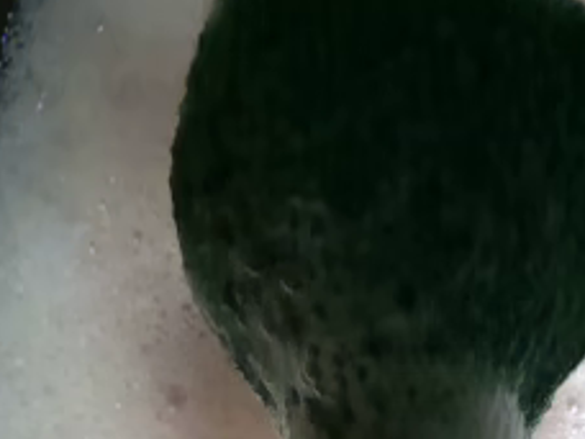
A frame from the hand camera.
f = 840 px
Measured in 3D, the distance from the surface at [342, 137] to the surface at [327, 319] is 1.7 cm.
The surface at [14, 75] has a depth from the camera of 13.8 cm.
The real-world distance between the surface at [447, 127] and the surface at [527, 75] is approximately 1.0 cm.
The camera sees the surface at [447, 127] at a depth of 7.9 cm.
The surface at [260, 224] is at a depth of 8.2 cm.
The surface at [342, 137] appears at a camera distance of 8.0 cm.
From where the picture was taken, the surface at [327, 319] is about 7.9 cm away.
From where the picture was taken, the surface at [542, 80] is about 8.0 cm away.
